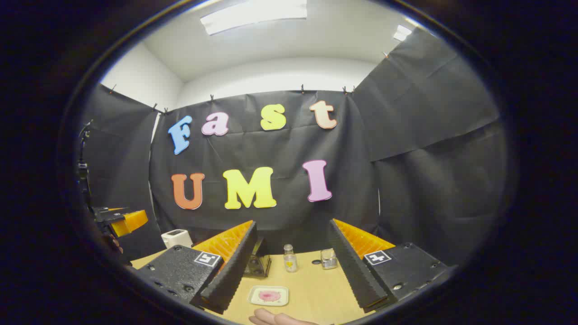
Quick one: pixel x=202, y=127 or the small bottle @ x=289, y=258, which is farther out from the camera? Pixel x=202, y=127
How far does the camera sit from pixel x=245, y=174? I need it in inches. 35.8 inches
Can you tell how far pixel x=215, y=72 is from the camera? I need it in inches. 57.2 inches
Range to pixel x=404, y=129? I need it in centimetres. 60.3 centimetres
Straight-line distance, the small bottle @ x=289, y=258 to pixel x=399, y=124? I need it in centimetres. 98.6 centimetres
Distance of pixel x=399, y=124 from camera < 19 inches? Nope
